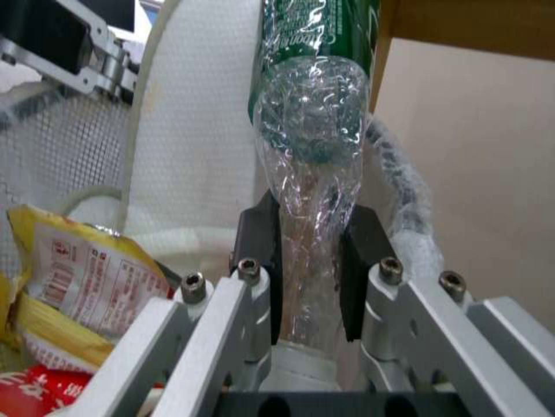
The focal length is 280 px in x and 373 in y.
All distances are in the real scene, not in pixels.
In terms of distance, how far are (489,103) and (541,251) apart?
35.1 centimetres

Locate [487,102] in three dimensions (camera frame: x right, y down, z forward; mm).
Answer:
(638, -240, 845)

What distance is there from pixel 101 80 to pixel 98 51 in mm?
12

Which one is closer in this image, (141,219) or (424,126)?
(141,219)

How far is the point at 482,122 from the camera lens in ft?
2.815

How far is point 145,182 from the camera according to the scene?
0.160 metres

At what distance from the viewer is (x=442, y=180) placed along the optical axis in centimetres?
94.7

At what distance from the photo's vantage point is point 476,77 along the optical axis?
0.858m

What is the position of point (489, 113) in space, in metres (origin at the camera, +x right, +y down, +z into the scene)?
(0.643, -0.214, 0.844)

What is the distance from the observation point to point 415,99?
3.225 ft

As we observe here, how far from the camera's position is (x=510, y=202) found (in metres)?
0.830

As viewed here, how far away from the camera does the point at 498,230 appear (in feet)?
2.804

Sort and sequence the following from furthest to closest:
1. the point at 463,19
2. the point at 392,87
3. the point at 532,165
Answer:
the point at 392,87, the point at 532,165, the point at 463,19

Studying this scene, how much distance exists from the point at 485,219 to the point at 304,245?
1.004 metres

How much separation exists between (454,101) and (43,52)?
1.047 metres

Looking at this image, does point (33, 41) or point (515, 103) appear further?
point (515, 103)

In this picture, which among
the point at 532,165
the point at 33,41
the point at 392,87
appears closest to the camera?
the point at 33,41

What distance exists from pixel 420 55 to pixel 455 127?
8.62 inches

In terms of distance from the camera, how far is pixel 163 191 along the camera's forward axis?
0.530ft

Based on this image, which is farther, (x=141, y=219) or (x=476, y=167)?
(x=476, y=167)

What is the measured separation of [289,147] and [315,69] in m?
0.025

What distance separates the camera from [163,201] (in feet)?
0.531

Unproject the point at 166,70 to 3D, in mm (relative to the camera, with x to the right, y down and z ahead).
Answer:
(-64, -58, 158)
